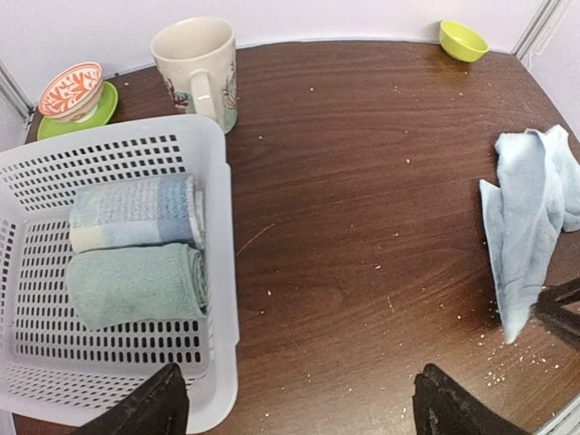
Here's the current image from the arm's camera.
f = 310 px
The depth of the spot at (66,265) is 29 cm.
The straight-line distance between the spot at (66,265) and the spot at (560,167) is 78 cm.
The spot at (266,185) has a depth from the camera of 36 cm.
